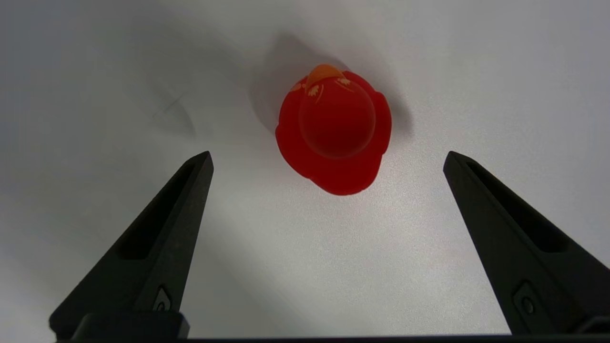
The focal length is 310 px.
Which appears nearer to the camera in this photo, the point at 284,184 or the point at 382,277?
the point at 284,184

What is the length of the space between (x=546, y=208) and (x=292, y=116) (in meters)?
0.150

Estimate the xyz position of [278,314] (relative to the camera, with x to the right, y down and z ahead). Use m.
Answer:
(-0.018, 0.078, 0.172)

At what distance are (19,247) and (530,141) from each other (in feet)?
0.826

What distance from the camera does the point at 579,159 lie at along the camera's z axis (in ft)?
0.515

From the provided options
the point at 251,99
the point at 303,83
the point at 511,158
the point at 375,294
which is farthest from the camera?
the point at 375,294

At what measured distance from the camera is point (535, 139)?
0.495 ft

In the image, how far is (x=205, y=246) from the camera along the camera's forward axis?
0.154 metres

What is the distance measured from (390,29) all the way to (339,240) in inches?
4.01

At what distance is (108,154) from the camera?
0.134 meters

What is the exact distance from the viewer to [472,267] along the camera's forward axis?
174 mm

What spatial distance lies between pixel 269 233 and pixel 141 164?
0.221 ft

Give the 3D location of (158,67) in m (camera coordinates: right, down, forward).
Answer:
(-0.061, -0.044, 0.124)

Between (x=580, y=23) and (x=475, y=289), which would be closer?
(x=580, y=23)

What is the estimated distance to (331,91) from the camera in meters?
0.097

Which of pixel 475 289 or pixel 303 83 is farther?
pixel 475 289

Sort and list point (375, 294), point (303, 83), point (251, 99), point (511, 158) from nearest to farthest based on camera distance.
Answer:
1. point (303, 83)
2. point (251, 99)
3. point (511, 158)
4. point (375, 294)

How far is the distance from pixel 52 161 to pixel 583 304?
7.28 inches

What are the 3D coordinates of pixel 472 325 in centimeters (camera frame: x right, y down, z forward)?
(10.2, 9.4, 19.0)

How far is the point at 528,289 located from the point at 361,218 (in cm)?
8.6

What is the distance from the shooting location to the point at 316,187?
0.488 ft

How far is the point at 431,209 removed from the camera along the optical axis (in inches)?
6.25

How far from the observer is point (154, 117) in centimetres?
13.1
